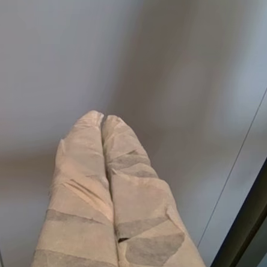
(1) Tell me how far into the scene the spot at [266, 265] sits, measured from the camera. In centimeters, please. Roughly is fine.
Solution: 91 centimeters.
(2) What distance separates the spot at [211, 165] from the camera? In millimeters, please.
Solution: Around 718 millimeters.
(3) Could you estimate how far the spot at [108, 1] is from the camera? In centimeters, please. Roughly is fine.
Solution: 43 centimeters.
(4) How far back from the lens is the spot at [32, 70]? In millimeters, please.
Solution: Maybe 456 millimeters.
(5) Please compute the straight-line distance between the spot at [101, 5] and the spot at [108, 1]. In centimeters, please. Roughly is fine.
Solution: About 1 centimeter, straight-line.
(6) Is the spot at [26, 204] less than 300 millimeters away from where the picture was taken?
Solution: no
